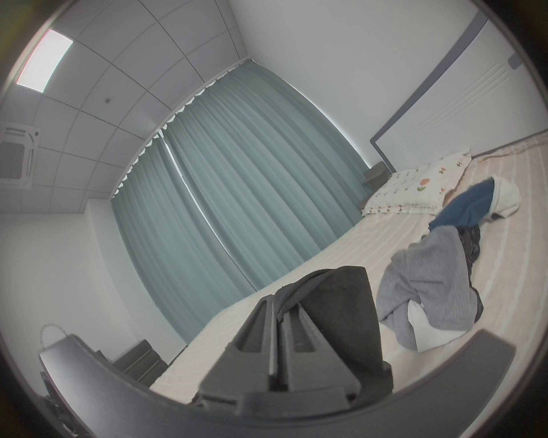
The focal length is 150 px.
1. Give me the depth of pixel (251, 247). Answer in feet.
About 4.8 ft.
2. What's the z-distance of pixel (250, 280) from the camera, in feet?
About 4.8 ft.
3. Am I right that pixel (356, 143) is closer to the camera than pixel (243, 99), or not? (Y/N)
Y.
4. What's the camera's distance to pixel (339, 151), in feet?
About 4.4 ft.
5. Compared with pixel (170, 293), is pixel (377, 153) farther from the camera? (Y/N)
N.
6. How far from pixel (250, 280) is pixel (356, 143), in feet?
About 5.7 ft.
